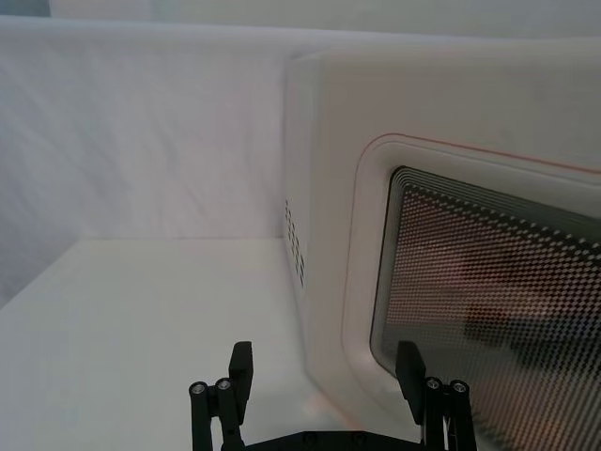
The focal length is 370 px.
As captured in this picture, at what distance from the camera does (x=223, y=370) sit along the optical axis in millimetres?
324

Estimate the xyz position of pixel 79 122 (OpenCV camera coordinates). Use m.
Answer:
(-0.297, -0.137, 0.488)

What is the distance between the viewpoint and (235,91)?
19.44 inches

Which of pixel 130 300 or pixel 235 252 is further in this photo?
pixel 235 252

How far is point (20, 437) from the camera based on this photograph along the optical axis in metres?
0.256

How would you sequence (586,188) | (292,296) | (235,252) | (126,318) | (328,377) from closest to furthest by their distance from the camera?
(586,188) < (328,377) < (126,318) < (292,296) < (235,252)

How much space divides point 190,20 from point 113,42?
13.9 centimetres

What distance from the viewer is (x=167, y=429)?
0.878ft

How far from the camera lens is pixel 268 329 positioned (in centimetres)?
37.8

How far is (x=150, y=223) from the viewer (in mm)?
555

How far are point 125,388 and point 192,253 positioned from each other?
24.2cm

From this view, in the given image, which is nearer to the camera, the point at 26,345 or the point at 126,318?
the point at 26,345

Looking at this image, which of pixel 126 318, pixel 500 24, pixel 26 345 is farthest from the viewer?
pixel 500 24

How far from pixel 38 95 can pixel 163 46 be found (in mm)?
173

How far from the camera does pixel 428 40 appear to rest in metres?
0.501

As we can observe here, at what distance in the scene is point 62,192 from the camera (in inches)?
20.54

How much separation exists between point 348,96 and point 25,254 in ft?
1.873

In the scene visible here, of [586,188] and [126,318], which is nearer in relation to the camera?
[586,188]

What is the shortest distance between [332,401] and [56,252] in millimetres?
482

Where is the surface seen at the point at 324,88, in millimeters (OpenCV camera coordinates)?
(12, -78, 211)

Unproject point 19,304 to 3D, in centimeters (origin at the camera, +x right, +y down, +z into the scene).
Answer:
(-29.9, 8.3, 38.8)

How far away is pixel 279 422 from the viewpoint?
276 millimetres

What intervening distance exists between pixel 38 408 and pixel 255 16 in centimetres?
54.5
